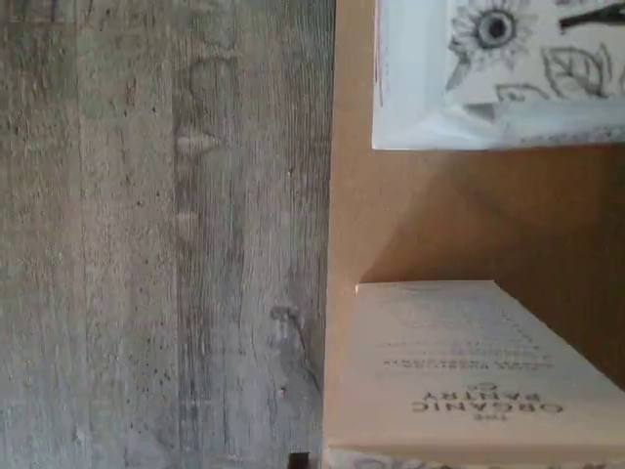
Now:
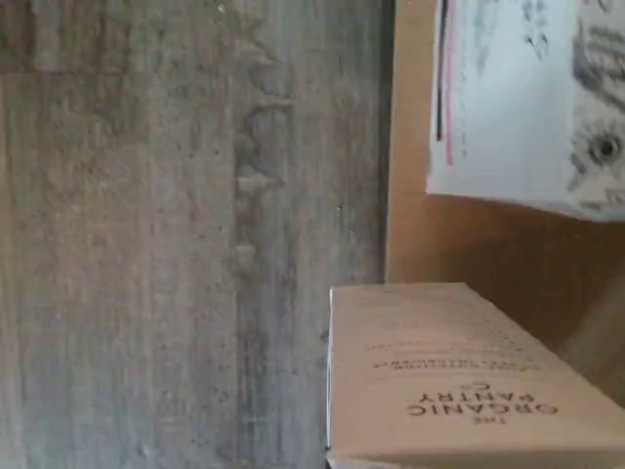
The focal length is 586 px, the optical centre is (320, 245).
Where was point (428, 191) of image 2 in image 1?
[374, 147]
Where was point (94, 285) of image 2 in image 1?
[21, 256]
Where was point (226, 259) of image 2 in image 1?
[165, 228]
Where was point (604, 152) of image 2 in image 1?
[493, 33]
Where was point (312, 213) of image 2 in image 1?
[259, 178]
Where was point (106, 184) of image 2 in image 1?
[33, 144]
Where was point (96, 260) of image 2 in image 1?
[23, 228]
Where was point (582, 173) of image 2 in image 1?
[465, 63]
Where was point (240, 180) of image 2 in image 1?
[180, 140]
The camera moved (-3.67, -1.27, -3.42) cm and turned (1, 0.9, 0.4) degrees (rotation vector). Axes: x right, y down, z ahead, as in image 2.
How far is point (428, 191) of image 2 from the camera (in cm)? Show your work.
In image 1: (374, 147)
Lens distortion: small
With the camera's turn undone = (374, 147) rotated by (-1, -0.9, -0.4) degrees = (364, 157)
Disparity in x = 364 - 428 = -64 px
Pixels from centre = 364 - 320 = 44 px
Depth = (focal length * move right - pixels from centre * move ahead) / disparity = (586 * (-3.67) - 44 * (-3.42)) / (-64) = (-2150.62 - (-150.48)) / (-64) = -2000.14 / (-64) = 31.3 cm
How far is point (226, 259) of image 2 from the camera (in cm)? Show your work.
In image 1: (165, 228)
Lens distortion: small
With the camera's turn undone = (165, 228) rotated by (-1, -0.9, -0.4) degrees = (155, 239)
Disparity in x = 155 - 226 = -71 px
Pixels from centre = 155 - 320 = -165 px
Depth = (focal length * move right - pixels from centre * move ahead) / disparity = (586 * (-3.67) - (-165) * (-3.42)) / (-71) = (-2150.62 - 564.3) / (-71) = -2714.92 / (-71) = 38.2 cm
